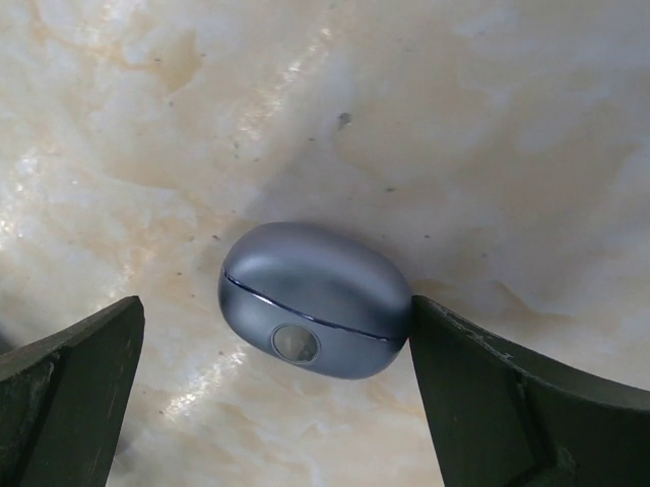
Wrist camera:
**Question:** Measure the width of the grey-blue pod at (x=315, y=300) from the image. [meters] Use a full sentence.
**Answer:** The grey-blue pod at (x=315, y=300) has a width of 0.044 meters.

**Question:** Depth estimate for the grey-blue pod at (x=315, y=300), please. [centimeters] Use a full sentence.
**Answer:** The estimated depth of the grey-blue pod at (x=315, y=300) from the camera is 13.2 centimeters.

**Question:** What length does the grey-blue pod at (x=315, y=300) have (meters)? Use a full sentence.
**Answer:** In real life, the grey-blue pod at (x=315, y=300) is about 0.062 meters long.

